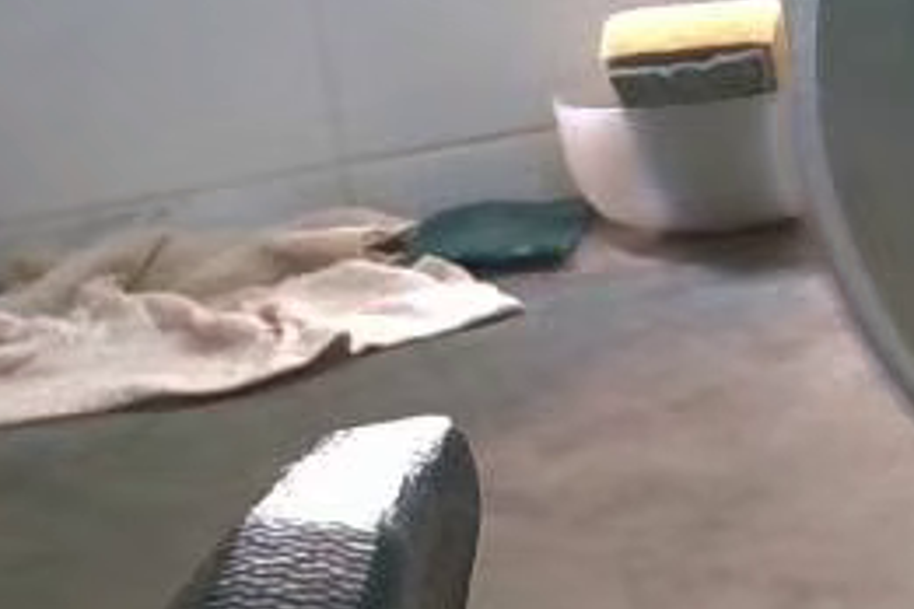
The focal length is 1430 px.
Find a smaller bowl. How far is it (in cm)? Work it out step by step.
Position in the image: (705, 166)
Edges: (675, 108), (681, 233)
Span in pixels = sqrt((681 - 675)^2 + (233 - 108)^2) = 125 px
True span ≈ 5.2 cm
Depth = focal length * true span / span in pixels = 1430 * 5.2 / 125 = 59.5 cm
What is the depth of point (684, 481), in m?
0.368
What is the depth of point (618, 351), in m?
0.475
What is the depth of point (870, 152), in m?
0.239
